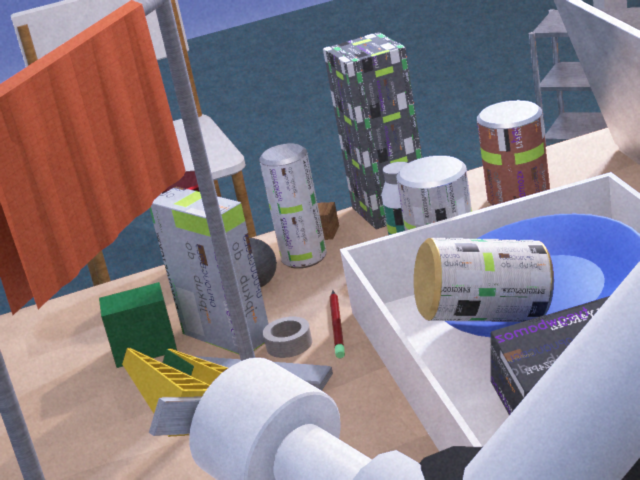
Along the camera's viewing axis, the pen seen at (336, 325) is 1.24 m out.
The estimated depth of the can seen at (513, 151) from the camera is 1.38 m.
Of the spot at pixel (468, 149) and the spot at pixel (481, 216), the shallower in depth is the spot at pixel (481, 216).
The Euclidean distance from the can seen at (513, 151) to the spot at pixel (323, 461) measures 0.73 m.
